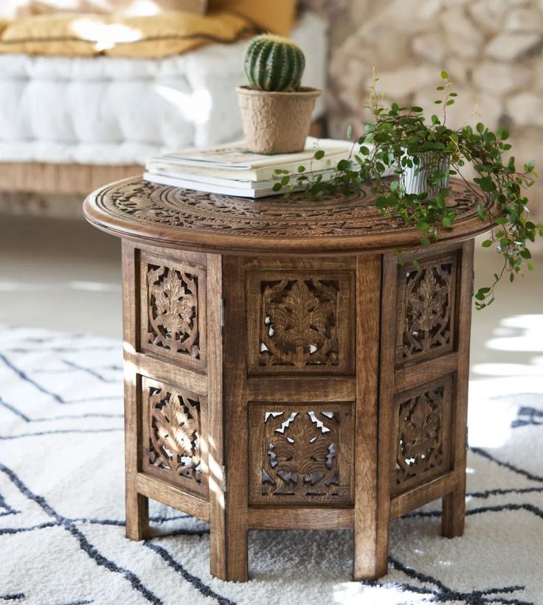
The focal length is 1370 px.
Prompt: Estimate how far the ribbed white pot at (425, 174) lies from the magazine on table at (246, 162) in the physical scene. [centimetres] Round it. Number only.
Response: 25

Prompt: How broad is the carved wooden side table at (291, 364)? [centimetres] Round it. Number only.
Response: 62

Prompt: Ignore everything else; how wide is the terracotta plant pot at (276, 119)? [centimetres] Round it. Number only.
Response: 10

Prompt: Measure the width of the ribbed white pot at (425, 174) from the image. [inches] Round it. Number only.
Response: 3

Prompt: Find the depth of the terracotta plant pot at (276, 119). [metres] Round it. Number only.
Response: 1.95

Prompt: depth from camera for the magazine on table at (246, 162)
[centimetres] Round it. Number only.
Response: 187

